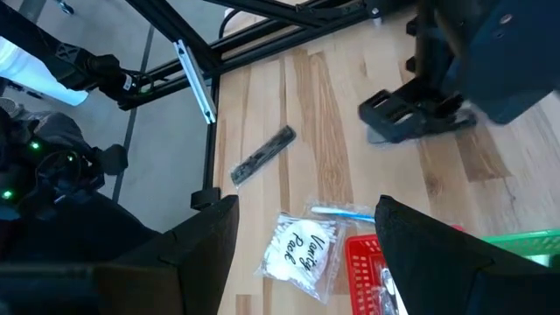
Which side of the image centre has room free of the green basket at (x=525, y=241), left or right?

Left

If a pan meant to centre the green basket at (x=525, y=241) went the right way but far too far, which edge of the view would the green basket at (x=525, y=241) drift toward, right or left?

Left

